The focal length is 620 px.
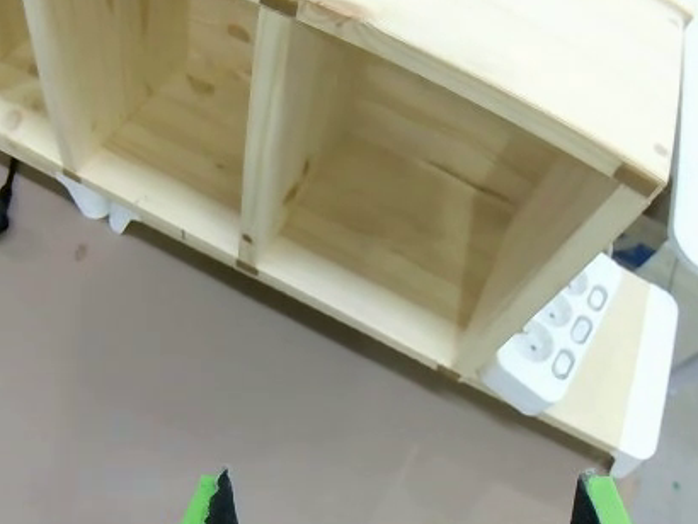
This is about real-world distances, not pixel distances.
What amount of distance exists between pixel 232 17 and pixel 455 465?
0.454 metres

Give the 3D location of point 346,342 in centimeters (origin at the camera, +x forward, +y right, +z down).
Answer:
(56.4, -0.3, 7.4)

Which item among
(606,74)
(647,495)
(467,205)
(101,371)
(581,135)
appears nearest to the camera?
(581,135)

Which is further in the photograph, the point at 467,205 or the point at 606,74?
the point at 467,205

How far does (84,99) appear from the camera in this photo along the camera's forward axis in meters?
0.473

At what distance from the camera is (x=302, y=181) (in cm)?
52.8

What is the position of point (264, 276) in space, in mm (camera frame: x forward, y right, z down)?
(512, -70, 12)

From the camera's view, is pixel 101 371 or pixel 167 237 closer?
pixel 101 371

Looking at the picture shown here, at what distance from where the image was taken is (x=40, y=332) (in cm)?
51.1

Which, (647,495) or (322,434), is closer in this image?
(322,434)

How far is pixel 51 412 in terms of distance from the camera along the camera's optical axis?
47.8 cm

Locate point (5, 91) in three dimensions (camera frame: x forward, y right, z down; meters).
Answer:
(0.551, -0.350, -0.181)

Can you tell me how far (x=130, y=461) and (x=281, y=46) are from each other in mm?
352

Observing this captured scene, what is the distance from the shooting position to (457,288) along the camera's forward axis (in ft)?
1.752

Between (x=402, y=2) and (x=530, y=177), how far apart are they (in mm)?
291

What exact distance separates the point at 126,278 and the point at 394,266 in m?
0.248

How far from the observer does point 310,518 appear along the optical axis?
0.478 m

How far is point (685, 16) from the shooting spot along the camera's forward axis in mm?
353

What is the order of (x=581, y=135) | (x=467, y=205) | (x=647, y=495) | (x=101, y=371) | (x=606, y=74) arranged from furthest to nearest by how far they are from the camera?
(x=647, y=495), (x=467, y=205), (x=101, y=371), (x=606, y=74), (x=581, y=135)

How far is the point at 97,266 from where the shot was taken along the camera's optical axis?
55.4 cm

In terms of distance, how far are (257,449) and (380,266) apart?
0.618 ft

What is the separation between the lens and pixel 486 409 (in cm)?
55.7

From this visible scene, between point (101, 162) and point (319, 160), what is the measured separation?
0.652 ft
